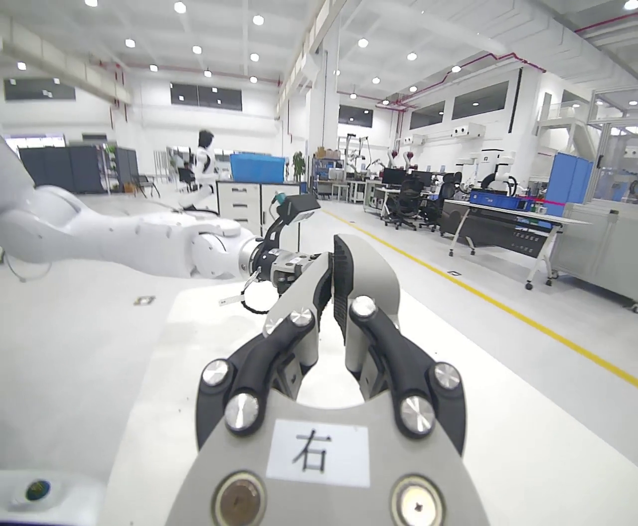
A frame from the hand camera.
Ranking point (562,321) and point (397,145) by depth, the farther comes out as point (397,145).
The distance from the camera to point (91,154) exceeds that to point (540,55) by 2.1 feet.
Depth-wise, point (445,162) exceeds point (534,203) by 13.2 feet.
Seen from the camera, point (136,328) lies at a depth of 5.0 feet.
